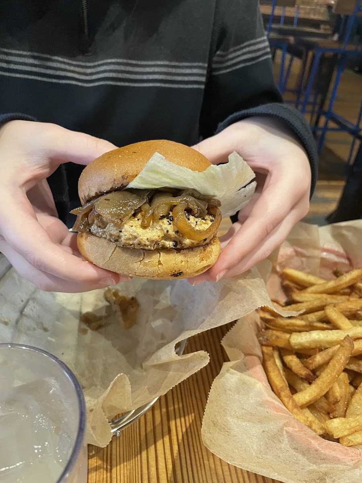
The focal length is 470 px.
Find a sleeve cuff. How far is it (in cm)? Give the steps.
Position in the image: (290, 122)
Endpoints: (240, 110), (317, 154)
Size in the image = √((317 − 240)² + (154 − 110)²) = 89 px
Physical size ≈ 7.9 cm
Depth = focal length × physical size ÷ size in the image = 470 × 7.9 ÷ 89 = 41.7 cm
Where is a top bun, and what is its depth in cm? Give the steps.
Position in the image: (132, 166)
Endpoints: (79, 181), (198, 151)
Size in the image = √((198 − 79)² + (181 − 151)²) = 123 px
Physical size ≈ 8.8 cm
Depth = focal length × physical size ÷ size in the image = 470 × 8.8 ÷ 123 = 33.6 cm
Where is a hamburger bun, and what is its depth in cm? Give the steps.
Position in the image: (120, 178)
Endpoints: (120, 147), (161, 279)
Size in the image = √((161 − 120)² + (279 − 147)²) = 138 px
Physical size ≈ 9.9 cm
Depth = focal length × physical size ÷ size in the image = 470 × 9.9 ÷ 138 = 33.7 cm
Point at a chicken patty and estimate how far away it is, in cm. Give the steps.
Position in the image: (152, 233)
Endpoints: (93, 234), (212, 235)
Size in the image = √((212 − 93)² + (235 − 234)²) = 119 px
Physical size ≈ 8.4 cm
Depth = focal length × physical size ÷ size in the image = 470 × 8.4 ÷ 119 = 33.2 cm
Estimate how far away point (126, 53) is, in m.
0.460
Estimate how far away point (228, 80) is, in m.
0.508
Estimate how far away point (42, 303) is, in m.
0.434
